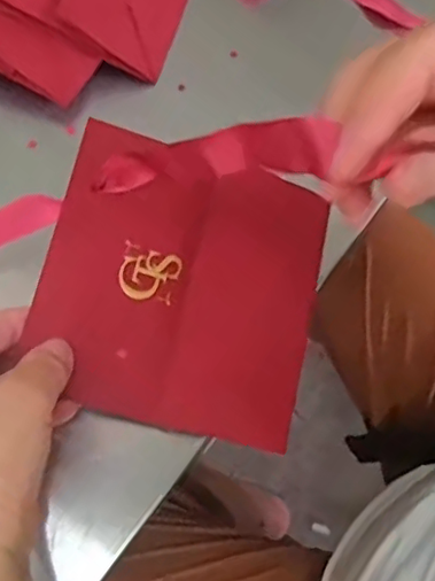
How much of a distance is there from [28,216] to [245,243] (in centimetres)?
11.3

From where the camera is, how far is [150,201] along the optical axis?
0.328 meters

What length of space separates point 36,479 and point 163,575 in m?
0.252

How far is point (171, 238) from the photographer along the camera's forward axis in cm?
33.2

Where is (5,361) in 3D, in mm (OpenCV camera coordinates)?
(-102, 34, 307)

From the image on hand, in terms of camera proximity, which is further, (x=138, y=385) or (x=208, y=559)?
(x=208, y=559)

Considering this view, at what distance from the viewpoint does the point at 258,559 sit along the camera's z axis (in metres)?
0.475

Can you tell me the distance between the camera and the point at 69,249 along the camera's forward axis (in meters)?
0.317

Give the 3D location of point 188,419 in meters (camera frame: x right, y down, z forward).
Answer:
(-0.014, 0.064, 0.322)

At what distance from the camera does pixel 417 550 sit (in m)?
0.376

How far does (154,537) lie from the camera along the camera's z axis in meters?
0.475

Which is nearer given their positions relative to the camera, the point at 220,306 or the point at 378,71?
the point at 378,71

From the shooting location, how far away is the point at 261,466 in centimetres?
107.3

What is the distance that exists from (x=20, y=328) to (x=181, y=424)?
91 mm

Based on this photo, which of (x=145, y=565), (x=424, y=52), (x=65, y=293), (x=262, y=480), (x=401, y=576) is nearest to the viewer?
(x=424, y=52)

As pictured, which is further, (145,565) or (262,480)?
(262,480)

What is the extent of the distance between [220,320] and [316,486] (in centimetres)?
82.0

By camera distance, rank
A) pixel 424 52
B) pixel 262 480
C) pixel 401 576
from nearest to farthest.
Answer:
pixel 424 52
pixel 401 576
pixel 262 480

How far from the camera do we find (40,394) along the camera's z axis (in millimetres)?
251

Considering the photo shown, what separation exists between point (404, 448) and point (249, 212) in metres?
0.256

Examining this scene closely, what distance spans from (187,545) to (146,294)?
23.7 cm

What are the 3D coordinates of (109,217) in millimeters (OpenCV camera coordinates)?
(-54, -37, 325)

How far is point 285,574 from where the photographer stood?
1.543ft
